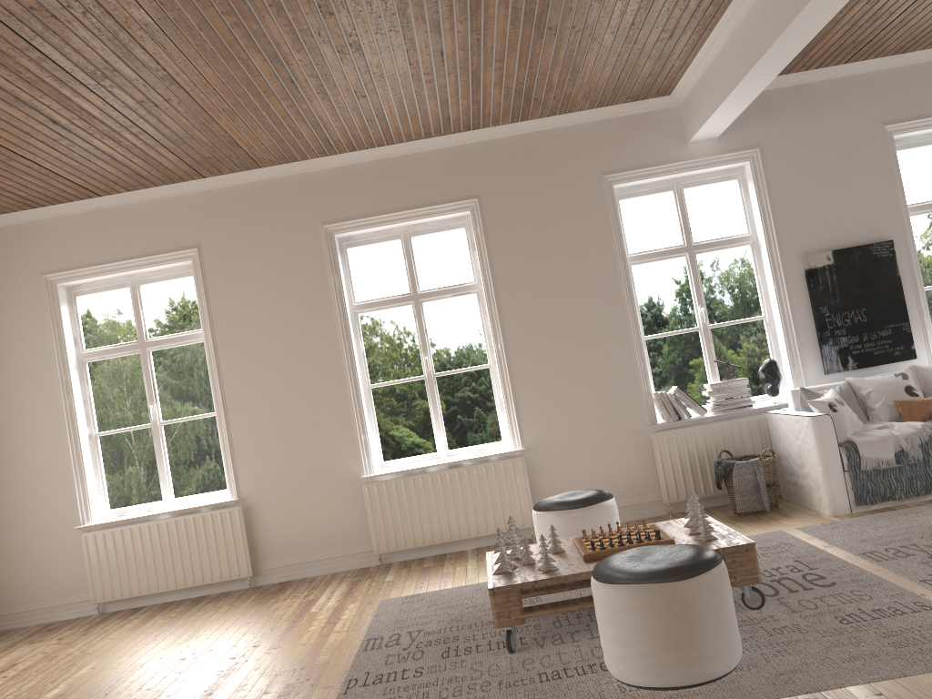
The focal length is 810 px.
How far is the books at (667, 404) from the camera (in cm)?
611.0
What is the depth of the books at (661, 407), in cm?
612.1
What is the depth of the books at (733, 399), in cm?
609.8
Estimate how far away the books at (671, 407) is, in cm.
611.2
